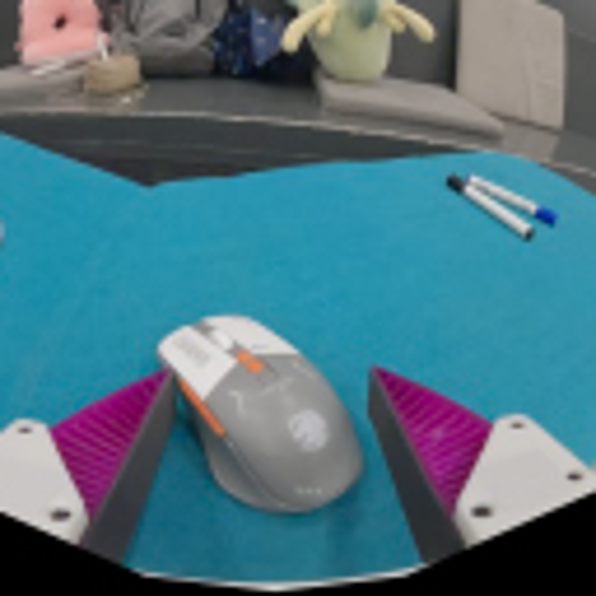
Comparing pixel 81,337 with pixel 142,62, the object at greater depth is pixel 142,62.
The range from the camera to pixel 244,267 is 0.316 m.
In this photo, of pixel 62,123 and pixel 225,2, the more distant one is pixel 225,2.
The scene depth at pixel 160,500 is 0.163 m.
